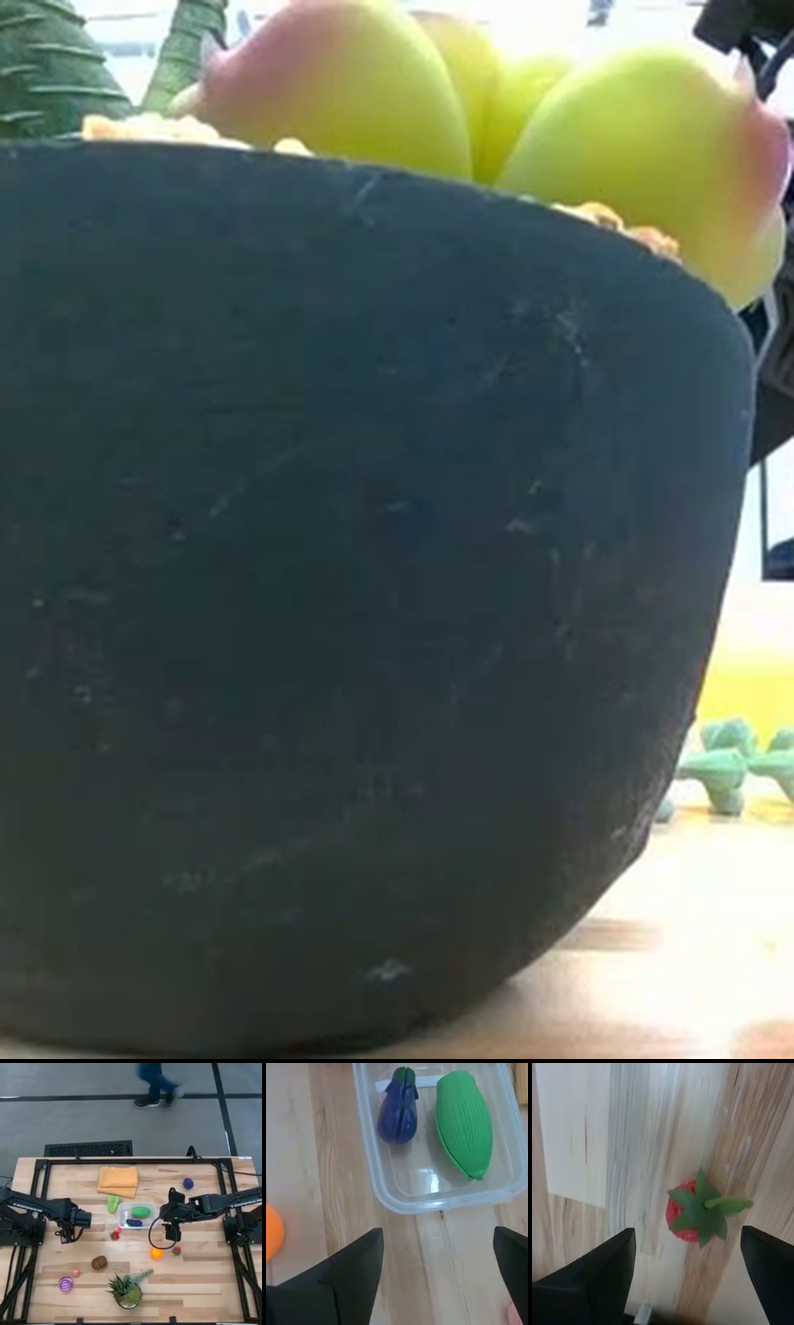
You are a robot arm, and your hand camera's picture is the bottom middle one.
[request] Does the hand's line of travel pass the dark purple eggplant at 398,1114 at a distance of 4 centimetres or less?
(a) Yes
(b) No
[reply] b
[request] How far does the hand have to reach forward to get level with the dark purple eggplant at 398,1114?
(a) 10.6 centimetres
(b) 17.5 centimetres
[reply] a
